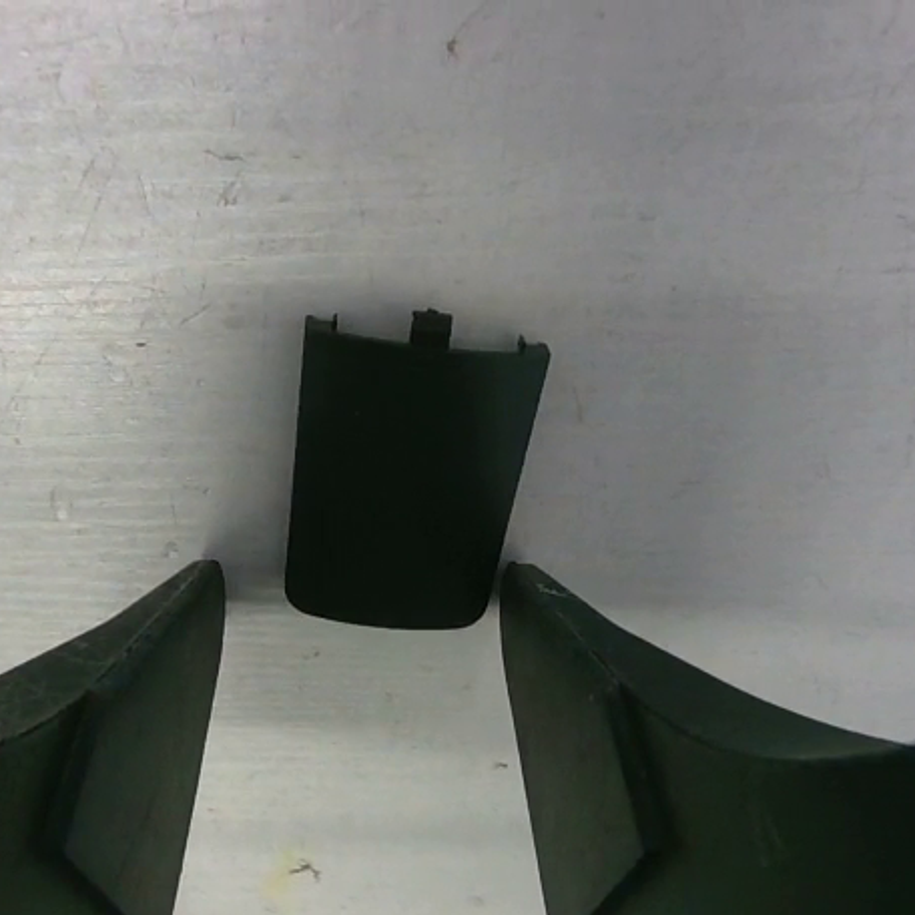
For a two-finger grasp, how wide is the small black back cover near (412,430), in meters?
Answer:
0.037 m
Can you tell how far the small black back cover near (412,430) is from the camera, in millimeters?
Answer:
126 mm
